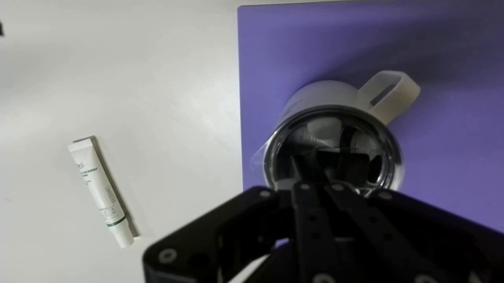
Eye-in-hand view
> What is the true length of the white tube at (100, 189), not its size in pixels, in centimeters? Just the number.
14.1
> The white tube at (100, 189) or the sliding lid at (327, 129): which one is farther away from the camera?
white tube
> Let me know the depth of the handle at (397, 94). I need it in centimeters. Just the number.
17.3
